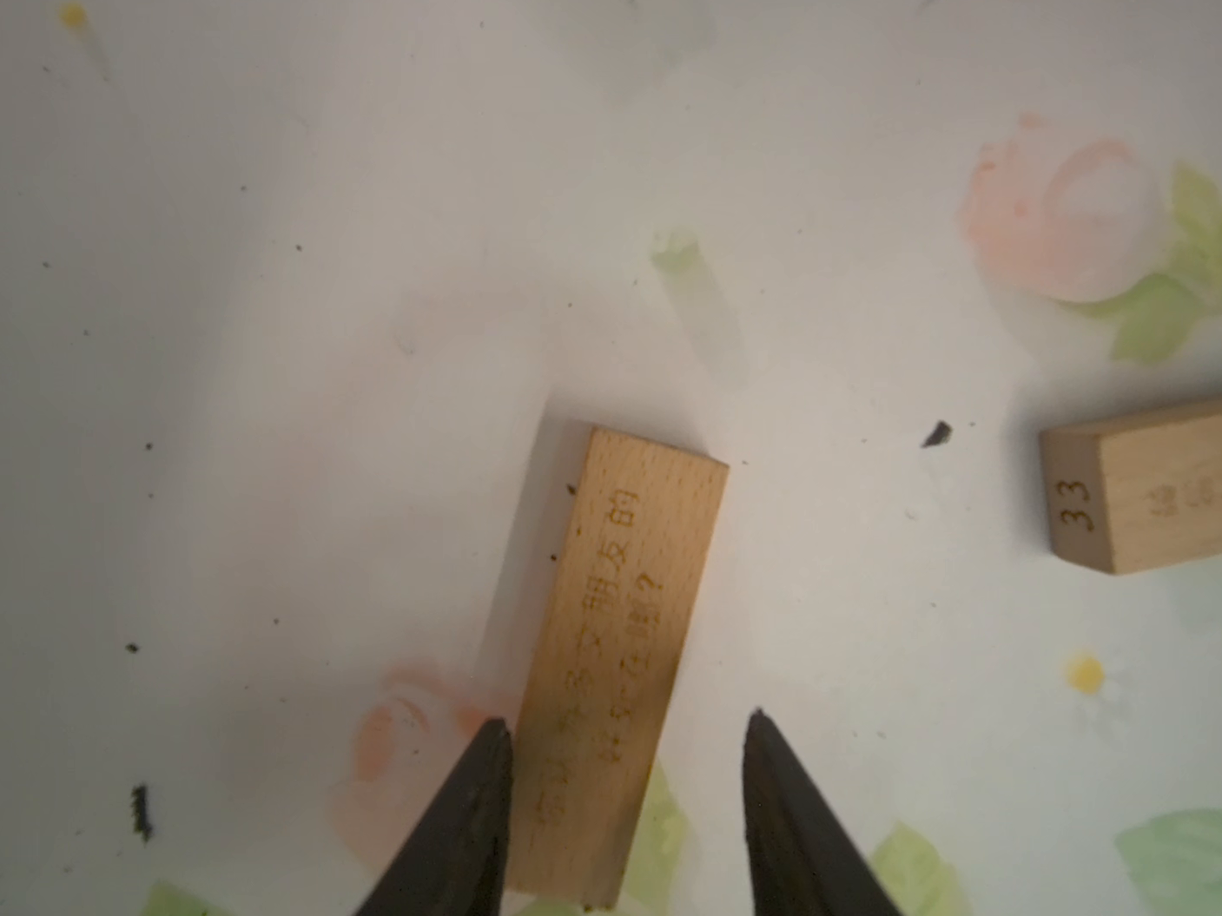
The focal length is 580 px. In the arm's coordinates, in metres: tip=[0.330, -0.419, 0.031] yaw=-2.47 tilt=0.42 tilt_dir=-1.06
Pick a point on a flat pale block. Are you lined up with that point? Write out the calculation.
Flat pale block: pixel (621, 615)
Spot straight below the gripper: (630, 733)
Error right in the picture: about -0.001 m
Error up in the picture: about 0.019 m
Picture right, in the arm's axes = (cos(yaw), sin(yaw)) = (cos(-2.47), sin(-2.47)) = (-0.783, -0.622)
Picture up, in the arm's axes = (-sin(yaw), cos(yaw)) = (0.622, -0.783)
Move = error right * picture right + error up * picture up = -0.001 * (-0.783, -0.622) + 0.019 * (0.622, -0.783) = (0.013, -0.014) m
Goal = tip + move = (0.330, -0.419) + (0.013, -0.014) = (0.343, -0.433) m
Distance to move = sqrt(0.013^2 + (-0.014)^2) = 0.019 m
Lined up (within 0.02 m)? 0.019 < 0.02, so yes
